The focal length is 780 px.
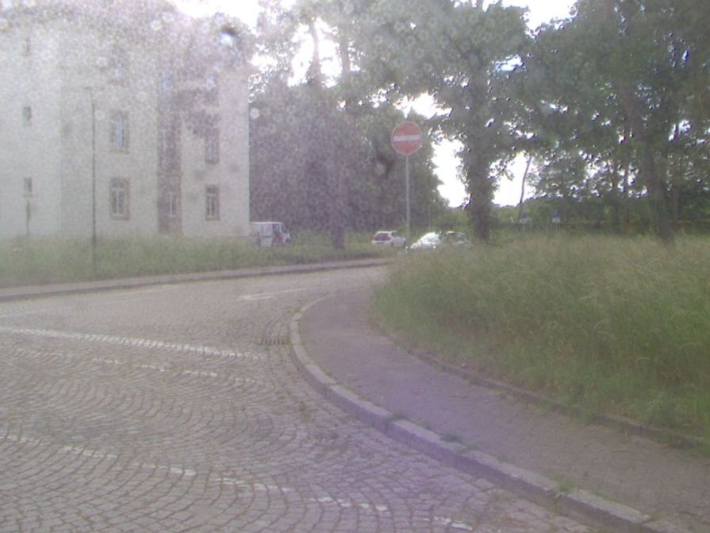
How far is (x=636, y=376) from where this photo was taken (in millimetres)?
6427

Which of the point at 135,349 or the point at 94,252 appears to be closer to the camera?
the point at 135,349

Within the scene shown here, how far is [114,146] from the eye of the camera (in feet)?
136

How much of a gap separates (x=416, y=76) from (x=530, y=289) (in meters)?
10.6

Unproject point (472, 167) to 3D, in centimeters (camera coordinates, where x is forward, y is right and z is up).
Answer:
(1934, 288, 236)

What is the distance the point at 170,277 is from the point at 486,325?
16.4 metres

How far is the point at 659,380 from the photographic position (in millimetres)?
6299

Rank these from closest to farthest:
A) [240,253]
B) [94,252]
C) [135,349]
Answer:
[135,349] → [94,252] → [240,253]

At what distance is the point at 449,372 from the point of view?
27.1 feet

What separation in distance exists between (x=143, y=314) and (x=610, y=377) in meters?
9.62

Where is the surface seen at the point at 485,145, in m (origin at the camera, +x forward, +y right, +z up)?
(17.77, 2.96, 2.64)

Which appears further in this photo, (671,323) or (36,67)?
(36,67)

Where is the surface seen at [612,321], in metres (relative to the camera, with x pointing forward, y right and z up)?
(7.34, 2.37, -0.48)

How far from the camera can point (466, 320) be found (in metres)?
9.18

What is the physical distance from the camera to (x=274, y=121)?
76.5m

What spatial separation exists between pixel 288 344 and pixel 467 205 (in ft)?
30.7

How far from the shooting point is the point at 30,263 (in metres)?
21.2

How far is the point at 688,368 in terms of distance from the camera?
620 centimetres

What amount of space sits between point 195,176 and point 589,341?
140 feet

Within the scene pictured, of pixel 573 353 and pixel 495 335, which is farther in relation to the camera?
pixel 495 335

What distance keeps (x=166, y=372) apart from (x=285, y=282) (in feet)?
49.2

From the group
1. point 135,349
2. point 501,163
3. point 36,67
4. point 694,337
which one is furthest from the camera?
point 36,67

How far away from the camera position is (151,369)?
902 centimetres
